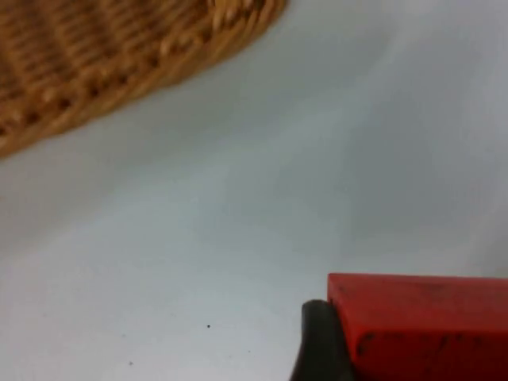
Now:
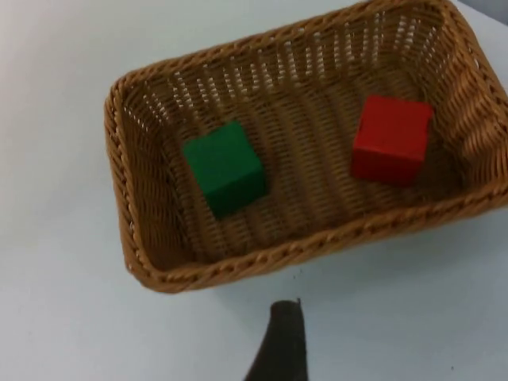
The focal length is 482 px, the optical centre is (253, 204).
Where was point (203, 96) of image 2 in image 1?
out of view
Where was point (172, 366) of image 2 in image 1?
out of view
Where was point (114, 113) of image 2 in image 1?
out of view
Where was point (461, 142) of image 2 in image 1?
out of view
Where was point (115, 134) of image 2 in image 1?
out of view
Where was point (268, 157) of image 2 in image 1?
out of view
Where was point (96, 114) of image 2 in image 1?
out of view
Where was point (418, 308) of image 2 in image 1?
[156, 236]
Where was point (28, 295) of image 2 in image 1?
out of view
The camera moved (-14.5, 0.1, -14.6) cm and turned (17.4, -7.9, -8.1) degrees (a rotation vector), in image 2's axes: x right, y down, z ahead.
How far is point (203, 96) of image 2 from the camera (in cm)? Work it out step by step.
Match in image 1: out of view, so can't triangulate
Depth by eye ≈ 42.0 cm
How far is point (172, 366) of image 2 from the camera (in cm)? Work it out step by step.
Match in image 1: out of view, so can't triangulate
Depth by eye ≈ 37.0 cm
